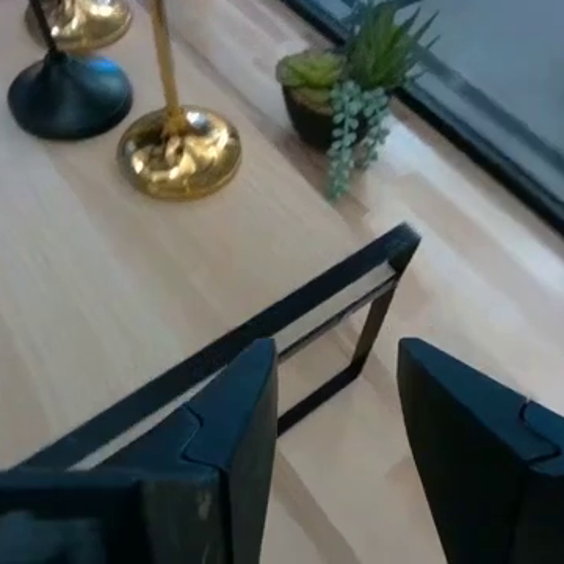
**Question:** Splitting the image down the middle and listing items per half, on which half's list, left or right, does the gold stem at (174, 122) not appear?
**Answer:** right

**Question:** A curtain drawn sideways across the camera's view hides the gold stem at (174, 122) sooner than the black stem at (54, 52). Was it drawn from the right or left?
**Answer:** right

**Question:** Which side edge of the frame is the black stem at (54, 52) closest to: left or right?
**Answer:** left

